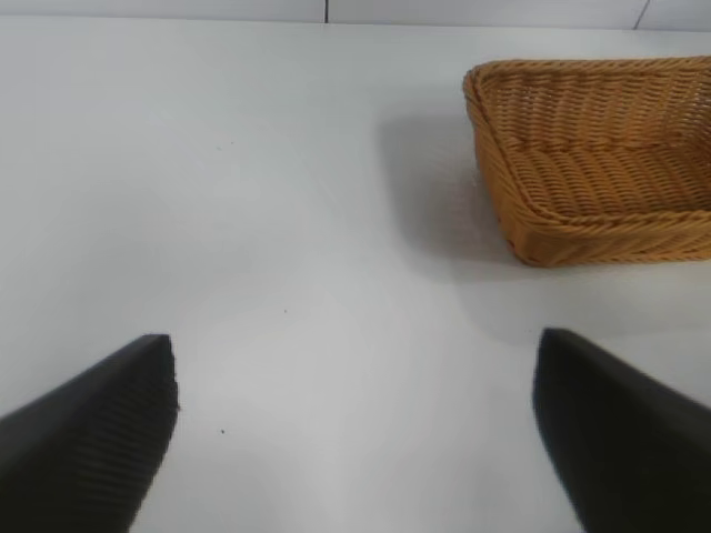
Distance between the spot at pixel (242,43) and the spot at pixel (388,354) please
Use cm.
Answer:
41.0 centimeters
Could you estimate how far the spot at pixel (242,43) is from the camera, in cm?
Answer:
63.7 centimeters
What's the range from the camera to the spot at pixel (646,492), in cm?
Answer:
8.3 centimeters
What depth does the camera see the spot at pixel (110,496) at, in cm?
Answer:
9.5 centimeters
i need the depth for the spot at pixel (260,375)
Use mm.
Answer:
387 millimeters
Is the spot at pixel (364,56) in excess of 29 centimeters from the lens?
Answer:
yes
